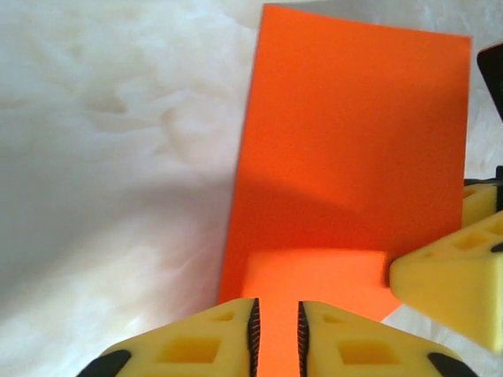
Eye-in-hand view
The thin bright orange paper sheet @ 352,155 — left of the gripper or not? Reply YES or NO.

NO

How much more forward travel do the fingers need to be level with the thin bright orange paper sheet @ 352,155? Reply in plain English.

69 mm along the approach axis.

In the wrist camera's image, what's the vertical gap between the thin bright orange paper sheet @ 352,155 and the gripper's pointing direction? Reply in plain English.

Move 20 mm up.

